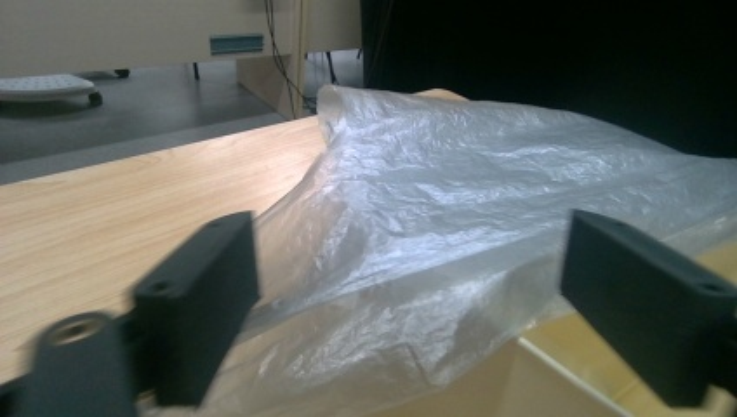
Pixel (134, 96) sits 1.71 m from the camera.
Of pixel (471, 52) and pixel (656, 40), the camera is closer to pixel (656, 40).
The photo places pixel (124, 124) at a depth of 1.51 m.
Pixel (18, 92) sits 1.41 m from the camera.
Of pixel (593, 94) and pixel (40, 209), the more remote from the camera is pixel (593, 94).
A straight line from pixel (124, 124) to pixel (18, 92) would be 0.36 m long.
